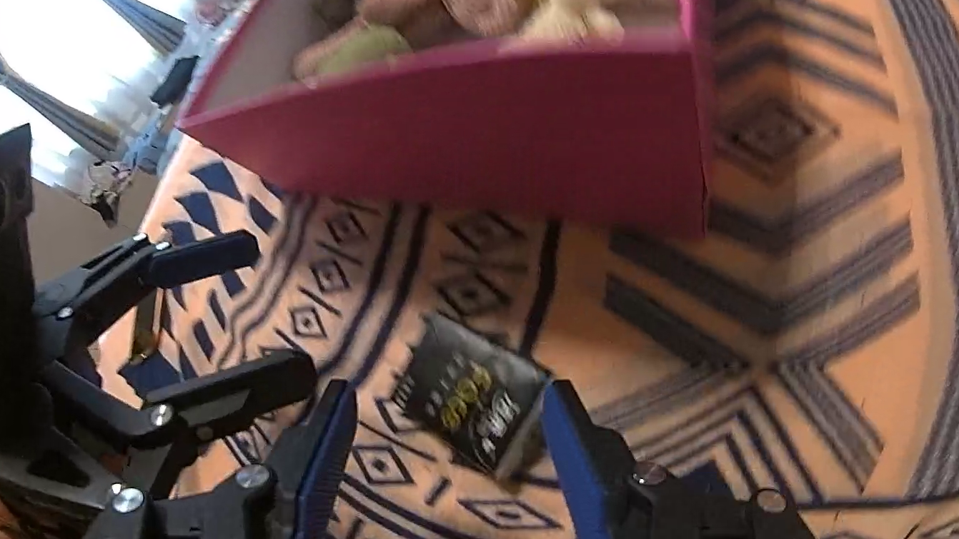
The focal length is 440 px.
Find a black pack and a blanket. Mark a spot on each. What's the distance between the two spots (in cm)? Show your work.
Black pack: pixel (476, 399), depth ≈ 16.8 cm
Blanket: pixel (786, 417), depth ≈ 11.8 cm
Gap across the image ≈ 11.1 cm
Depth gap = 16.8 - 11.8 = 5.0 cm
Straight-line distance = sqrt(gap across the image^2 + depth gap^2) = sqrt(11.1^2 + 5.0^2) = 12.2 cm
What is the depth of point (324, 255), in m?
0.271
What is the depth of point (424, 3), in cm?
22.9
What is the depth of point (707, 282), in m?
0.151
